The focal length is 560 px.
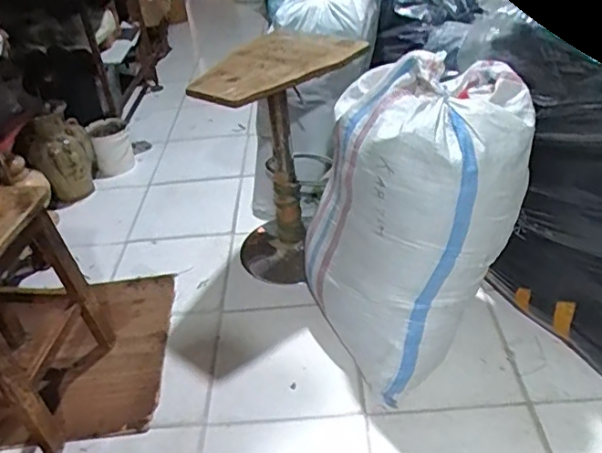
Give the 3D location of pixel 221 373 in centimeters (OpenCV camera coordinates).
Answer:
(-22.1, 40.7, 154.8)

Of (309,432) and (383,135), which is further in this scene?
(309,432)

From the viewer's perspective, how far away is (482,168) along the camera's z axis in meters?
1.176

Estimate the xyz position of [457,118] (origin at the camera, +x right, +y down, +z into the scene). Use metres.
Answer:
(0.341, -0.236, 1.220)

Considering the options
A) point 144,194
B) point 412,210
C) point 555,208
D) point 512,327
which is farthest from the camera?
point 144,194

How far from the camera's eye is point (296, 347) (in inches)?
62.51

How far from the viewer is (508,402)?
4.589 ft

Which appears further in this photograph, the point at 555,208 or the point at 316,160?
the point at 316,160

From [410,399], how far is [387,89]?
78.0 cm

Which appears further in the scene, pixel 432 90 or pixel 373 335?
pixel 373 335

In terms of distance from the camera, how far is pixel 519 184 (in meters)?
1.253

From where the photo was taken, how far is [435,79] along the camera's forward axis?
130.2cm

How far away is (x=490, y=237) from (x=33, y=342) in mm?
1378

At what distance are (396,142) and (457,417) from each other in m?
0.706

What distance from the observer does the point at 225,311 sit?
175.8 cm

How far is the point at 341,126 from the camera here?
1.401m

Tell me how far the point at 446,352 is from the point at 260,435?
1.725 feet

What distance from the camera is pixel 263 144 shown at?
2.027m

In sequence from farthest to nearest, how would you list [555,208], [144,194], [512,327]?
[144,194] > [512,327] > [555,208]

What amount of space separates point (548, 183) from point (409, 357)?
54.5cm

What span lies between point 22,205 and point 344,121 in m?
0.797

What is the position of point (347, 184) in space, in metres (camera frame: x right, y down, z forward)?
(0.114, -0.105, 1.385)

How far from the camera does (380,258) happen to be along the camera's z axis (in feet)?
4.513
